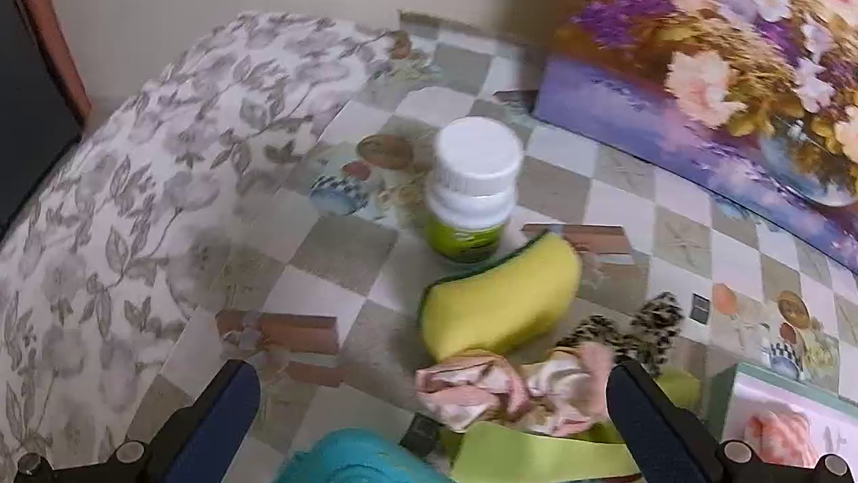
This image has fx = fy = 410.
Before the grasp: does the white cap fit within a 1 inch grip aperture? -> no
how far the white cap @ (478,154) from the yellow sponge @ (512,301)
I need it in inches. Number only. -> 3.3
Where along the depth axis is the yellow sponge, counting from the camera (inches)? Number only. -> 8.8
